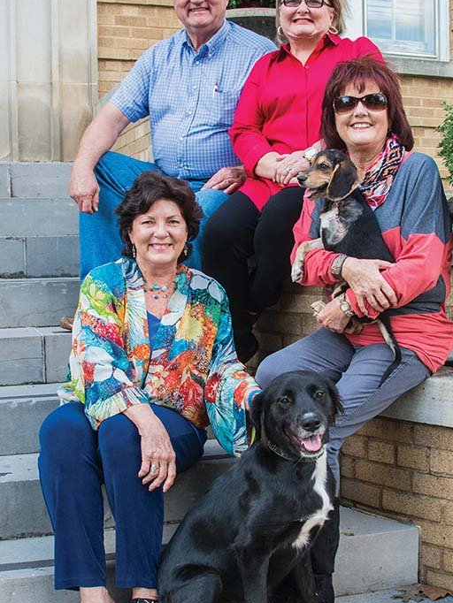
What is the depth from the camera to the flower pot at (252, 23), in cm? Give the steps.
Edges: (228, 10), (276, 33)
True size across the line of sight ≈ 33.7 cm
Size in the image = √((276 - 228)² + (33 - 10)²) = 53 px
Focal length ≈ 930 px
Depth = focal length × true size / size in the image = 930 × 33.7 / 53 = 591.3 cm
